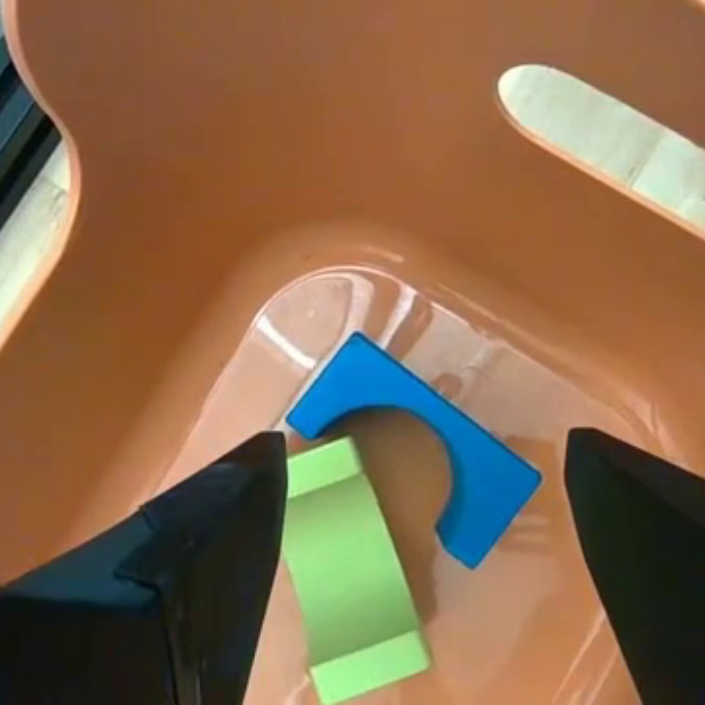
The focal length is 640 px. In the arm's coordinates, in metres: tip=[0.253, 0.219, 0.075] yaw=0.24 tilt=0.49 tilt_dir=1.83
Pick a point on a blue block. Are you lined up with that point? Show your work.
Blue block: at (367, 380)
Going straight down, the gripper lands at: (407, 462)
Gap right in the image ≈ -0.011 m
Gap up in the image ≈ 0.020 m
Image right, in the arm's axes = (cos(yaw), sin(yaw)) = (cos(0.24), sin(0.24)) = (0.971, 0.238)
Image up, in the arm's axes = (-sin(yaw), cos(yaw)) = (-0.238, 0.971)
Move = gap right · image right + gap up · image up = -0.011 · (0.971, 0.238) + 0.020 · (-0.238, 0.971) = (-0.015, 0.017) m
New position = tip + move = (0.253, 0.219) + (-0.015, 0.017) = (0.238, 0.236) m
Distance to move = √((-0.015)² + 0.017²) = 0.023 m
Lined up (within 0.02 m)? 0.023 ≥ 0.02, so no
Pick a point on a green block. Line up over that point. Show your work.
Green block: at (361, 623)
Going straight down, the gripper lands at: (407, 462)
Gap right in the image ≈ -0.013 m
Gap up in the image ≈ -0.039 m
Image right, in the arm's axes = (cos(yaw), sin(yaw)) = (cos(0.24), sin(0.24)) = (0.971, 0.238)
Image up, in the arm's axes = (-sin(yaw), cos(yaw)) = (-0.238, 0.971)
Move = gap right · image right + gap up · image up = -0.013 · (0.971, 0.238) + (-0.039) · (-0.238, 0.971) = (-0.003, -0.041) m
New position = tip + move = (0.253, 0.219) + (-0.003, -0.041) = (0.250, 0.178) m
Distance to move = √((-0.003)² + (-0.041)²) = 0.041 m
Already lined up (within 0.02 m)? 0.041 ≥ 0.02, so no
